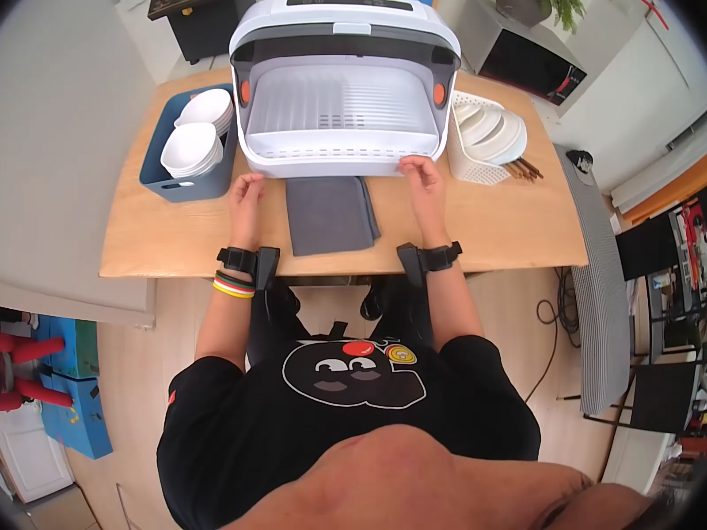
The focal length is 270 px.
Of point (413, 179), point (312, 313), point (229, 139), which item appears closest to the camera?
point (413, 179)

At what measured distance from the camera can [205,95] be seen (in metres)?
0.43

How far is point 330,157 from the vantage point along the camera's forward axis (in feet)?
1.52

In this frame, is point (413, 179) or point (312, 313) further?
point (312, 313)

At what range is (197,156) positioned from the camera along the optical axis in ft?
1.16

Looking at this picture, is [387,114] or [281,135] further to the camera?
[387,114]

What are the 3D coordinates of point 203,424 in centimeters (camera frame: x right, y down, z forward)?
(-13.7, 14.9, 19.0)

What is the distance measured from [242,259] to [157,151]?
0.915ft

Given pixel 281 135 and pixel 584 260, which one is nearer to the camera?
pixel 281 135

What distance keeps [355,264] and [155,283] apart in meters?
1.32

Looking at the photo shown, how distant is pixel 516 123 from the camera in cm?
40.6

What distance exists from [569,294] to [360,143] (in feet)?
5.90

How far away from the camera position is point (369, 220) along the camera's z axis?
46.2 cm

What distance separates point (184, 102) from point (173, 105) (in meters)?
0.03

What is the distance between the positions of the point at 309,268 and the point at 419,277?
181mm

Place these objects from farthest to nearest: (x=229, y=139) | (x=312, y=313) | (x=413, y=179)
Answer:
(x=312, y=313)
(x=229, y=139)
(x=413, y=179)

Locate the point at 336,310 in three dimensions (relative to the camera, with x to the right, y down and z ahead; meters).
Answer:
(-0.078, 0.209, 1.229)

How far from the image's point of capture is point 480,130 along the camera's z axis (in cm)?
44.7

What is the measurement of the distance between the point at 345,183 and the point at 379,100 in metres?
0.23

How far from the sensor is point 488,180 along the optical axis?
507 mm

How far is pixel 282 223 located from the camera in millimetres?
460

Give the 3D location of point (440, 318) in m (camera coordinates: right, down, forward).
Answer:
(0.136, 0.083, 0.404)

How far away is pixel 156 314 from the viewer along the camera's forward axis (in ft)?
3.74
